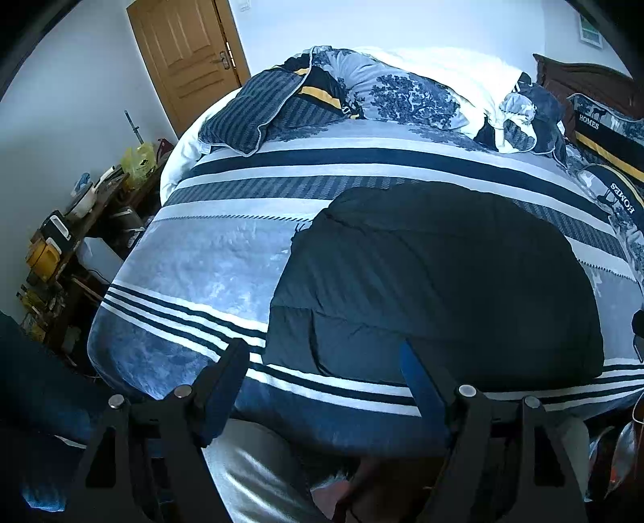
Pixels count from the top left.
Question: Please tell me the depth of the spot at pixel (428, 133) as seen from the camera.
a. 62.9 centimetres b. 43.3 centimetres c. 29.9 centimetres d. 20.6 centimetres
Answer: a

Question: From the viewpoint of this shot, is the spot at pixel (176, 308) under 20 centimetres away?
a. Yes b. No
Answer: b

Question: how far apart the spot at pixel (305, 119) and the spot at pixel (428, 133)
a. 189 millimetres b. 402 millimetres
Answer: b

